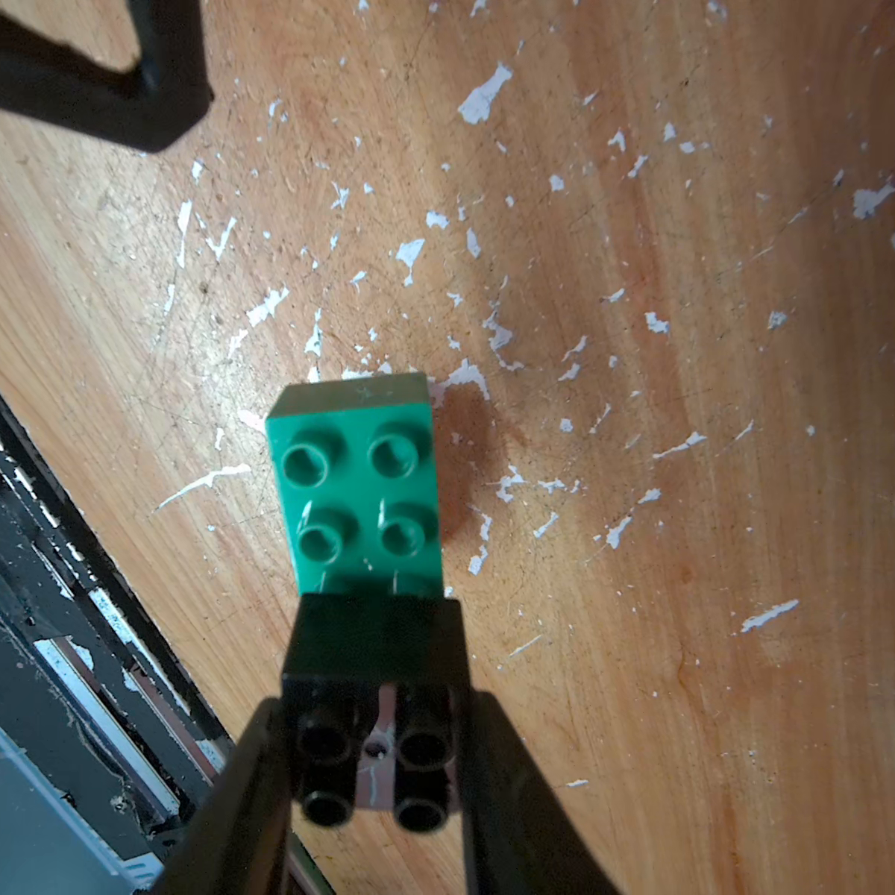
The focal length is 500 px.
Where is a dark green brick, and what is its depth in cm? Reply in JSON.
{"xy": [358, 482], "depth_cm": 9.4}
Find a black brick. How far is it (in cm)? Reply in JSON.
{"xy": [374, 643], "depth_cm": 8.9}
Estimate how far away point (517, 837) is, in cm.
6.1
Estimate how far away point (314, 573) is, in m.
0.099
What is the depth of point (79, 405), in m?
0.225
